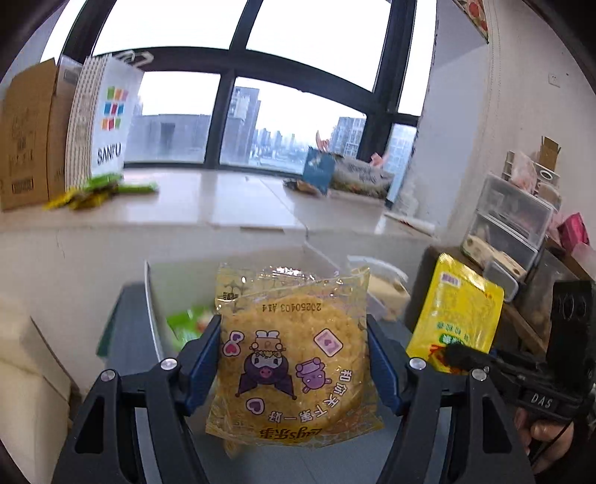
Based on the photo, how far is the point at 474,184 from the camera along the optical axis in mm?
621

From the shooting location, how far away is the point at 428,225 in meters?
0.715

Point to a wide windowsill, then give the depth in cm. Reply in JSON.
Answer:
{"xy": [231, 201], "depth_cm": 52.7}

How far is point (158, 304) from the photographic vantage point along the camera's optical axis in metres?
0.307

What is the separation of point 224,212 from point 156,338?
33.0cm

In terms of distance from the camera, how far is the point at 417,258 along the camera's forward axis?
0.691 m

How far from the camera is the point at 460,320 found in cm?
15.7

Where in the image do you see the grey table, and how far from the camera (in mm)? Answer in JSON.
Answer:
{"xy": [126, 335], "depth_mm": 282}

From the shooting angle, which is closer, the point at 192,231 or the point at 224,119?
the point at 192,231

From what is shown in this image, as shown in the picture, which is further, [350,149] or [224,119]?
[350,149]

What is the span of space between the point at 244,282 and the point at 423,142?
0.940 m

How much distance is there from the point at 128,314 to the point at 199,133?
2.447 feet

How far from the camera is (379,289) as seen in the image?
43.2 cm

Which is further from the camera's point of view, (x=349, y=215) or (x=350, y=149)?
(x=350, y=149)

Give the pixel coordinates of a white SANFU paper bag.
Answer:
(108, 119)

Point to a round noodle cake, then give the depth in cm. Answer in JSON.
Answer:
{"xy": [290, 357], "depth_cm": 9.6}

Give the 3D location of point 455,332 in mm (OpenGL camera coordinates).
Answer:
(137, -63, -151)

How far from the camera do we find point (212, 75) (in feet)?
2.092

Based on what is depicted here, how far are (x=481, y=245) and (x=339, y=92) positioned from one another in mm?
854

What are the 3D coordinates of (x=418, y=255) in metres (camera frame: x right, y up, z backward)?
(0.416, 0.007, -0.688)

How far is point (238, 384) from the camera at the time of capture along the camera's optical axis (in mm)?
89
